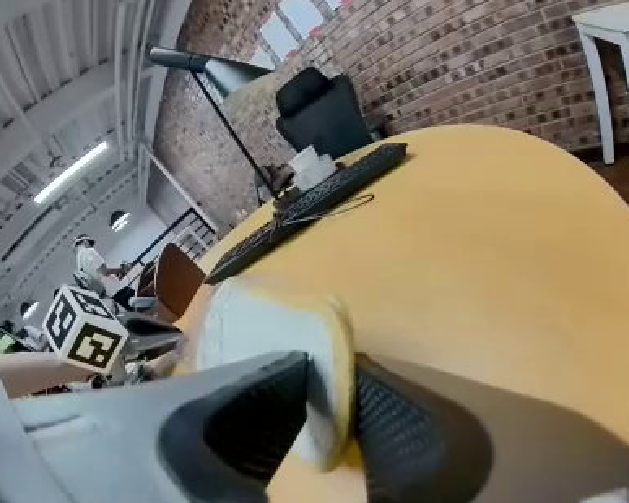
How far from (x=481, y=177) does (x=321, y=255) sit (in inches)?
8.23

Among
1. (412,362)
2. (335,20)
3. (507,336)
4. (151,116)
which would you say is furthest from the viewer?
(151,116)

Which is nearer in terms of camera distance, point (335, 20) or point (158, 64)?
point (158, 64)

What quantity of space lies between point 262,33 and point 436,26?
121.6cm

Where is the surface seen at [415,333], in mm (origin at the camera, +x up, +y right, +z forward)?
(-55, 65, 150)

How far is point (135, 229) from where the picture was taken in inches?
171.31

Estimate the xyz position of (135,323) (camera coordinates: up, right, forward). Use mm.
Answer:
(-116, -279, 335)

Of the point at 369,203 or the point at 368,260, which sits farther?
the point at 369,203

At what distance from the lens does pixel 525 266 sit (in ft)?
0.411

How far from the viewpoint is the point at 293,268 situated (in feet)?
1.094

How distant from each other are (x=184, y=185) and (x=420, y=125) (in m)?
4.570

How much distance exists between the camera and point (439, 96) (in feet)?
3.718

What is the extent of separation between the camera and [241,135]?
7.928ft

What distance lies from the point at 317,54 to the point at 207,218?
400.7cm

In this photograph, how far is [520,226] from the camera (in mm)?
147

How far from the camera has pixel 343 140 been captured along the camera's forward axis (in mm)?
1317

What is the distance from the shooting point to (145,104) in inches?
117.07

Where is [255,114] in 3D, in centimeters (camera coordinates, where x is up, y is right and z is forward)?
(127.9, -56.4, 207.0)

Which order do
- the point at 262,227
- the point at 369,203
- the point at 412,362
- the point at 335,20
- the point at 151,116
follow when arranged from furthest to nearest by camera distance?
the point at 151,116 → the point at 335,20 → the point at 262,227 → the point at 369,203 → the point at 412,362

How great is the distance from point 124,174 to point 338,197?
574.1 centimetres

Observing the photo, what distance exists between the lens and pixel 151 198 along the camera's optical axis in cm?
455.7

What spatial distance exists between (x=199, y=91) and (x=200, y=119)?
1.282 feet

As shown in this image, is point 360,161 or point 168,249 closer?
point 360,161
